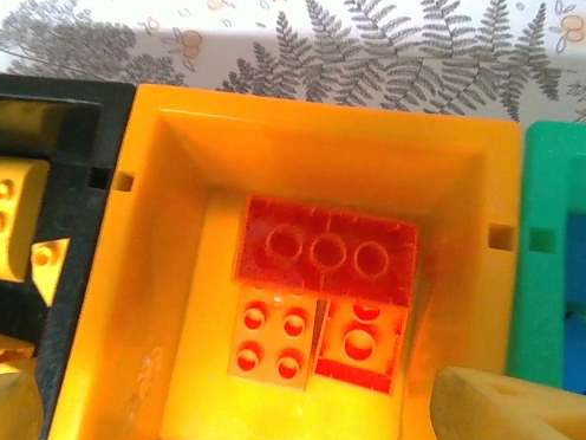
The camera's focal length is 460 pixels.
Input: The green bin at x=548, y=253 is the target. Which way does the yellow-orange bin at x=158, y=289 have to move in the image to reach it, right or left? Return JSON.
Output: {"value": "right"}
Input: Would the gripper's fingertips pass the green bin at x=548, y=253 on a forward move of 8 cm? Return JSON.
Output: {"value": true}
